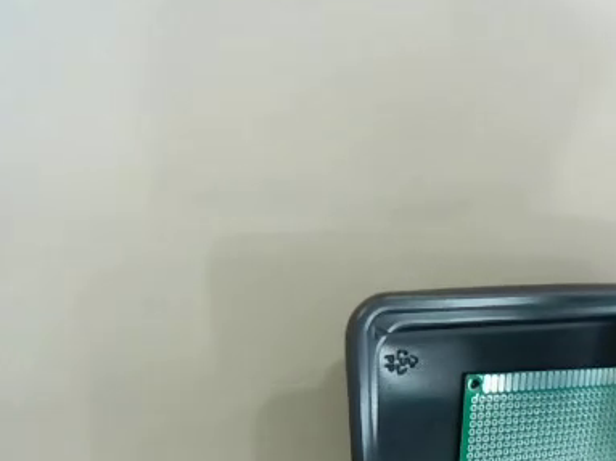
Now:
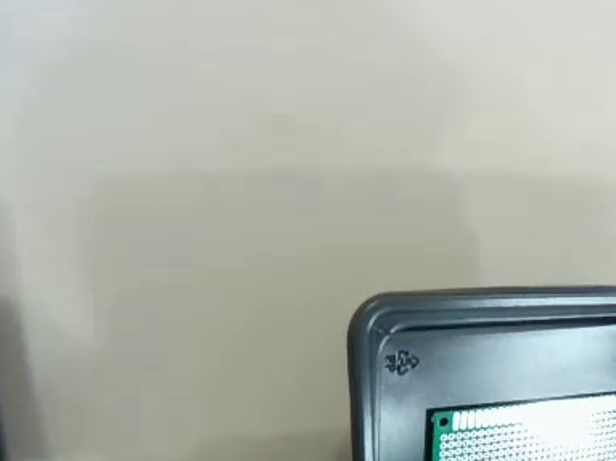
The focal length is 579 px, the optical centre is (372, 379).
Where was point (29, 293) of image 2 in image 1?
out of view
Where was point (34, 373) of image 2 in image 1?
out of view
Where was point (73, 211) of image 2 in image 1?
out of view
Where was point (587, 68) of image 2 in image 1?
out of view
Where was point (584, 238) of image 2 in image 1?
out of view
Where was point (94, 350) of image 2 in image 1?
out of view
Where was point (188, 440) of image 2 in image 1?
out of view
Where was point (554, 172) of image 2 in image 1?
out of view
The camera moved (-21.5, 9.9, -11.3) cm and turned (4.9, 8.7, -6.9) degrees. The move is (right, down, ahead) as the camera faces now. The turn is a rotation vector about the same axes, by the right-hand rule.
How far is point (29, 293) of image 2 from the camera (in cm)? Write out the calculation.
In image 1: out of view, so can't triangulate
Depth by eye ≈ 16.4 cm
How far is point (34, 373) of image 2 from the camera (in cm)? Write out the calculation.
In image 1: out of view, so can't triangulate
Depth by eye ≈ 16.9 cm
